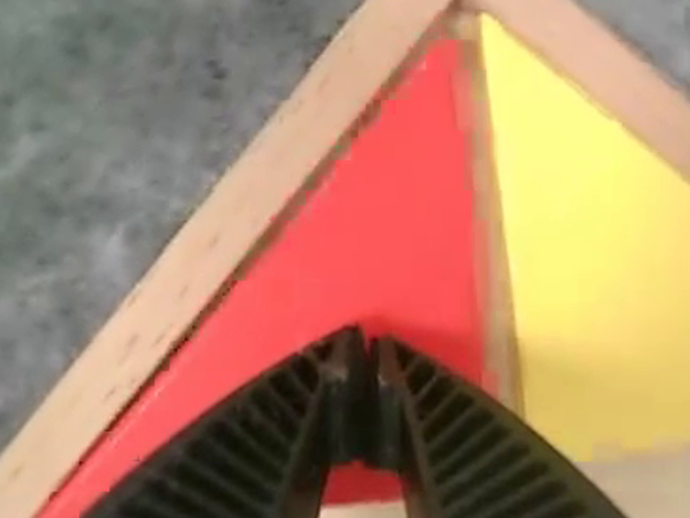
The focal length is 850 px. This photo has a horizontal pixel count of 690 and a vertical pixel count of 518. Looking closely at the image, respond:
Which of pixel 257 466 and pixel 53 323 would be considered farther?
pixel 53 323

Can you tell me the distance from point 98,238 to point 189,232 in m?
0.02

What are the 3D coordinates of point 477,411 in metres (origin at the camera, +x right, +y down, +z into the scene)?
(0.016, 0.019, 0.105)

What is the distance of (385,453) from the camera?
0.377 feet

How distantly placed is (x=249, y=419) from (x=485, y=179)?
0.159ft

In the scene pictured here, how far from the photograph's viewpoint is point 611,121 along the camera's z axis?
0.12 m

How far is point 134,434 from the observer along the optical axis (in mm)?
127

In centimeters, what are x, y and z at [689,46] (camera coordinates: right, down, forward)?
(5.4, -3.3, 13.0)

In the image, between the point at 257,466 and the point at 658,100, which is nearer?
the point at 257,466

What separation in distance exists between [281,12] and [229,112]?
17 mm

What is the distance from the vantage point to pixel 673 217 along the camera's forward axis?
0.12m

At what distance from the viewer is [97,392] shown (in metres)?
0.13

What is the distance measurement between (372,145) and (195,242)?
0.03m

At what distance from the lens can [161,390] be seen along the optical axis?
12.6 centimetres

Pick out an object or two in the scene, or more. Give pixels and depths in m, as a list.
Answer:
- yellow triangle (638,315): 0.127 m
- red triangle (374,242): 0.125 m

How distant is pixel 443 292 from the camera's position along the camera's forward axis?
0.412 ft

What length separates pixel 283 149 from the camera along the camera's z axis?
125mm

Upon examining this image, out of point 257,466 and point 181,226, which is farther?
point 181,226
